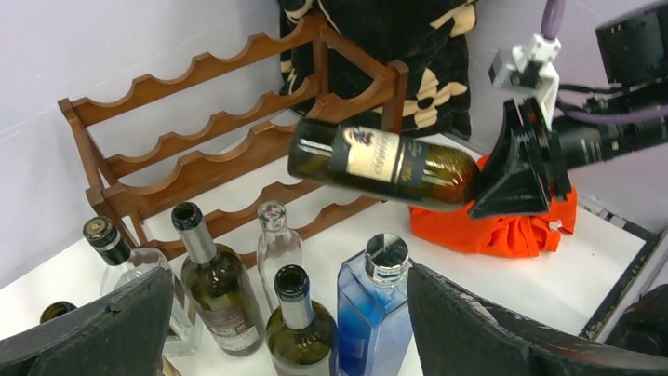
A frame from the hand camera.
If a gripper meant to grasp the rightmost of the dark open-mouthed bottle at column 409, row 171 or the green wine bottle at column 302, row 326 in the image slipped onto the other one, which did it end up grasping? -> the green wine bottle
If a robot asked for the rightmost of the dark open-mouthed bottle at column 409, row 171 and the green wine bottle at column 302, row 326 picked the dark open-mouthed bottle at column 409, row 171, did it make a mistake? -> no
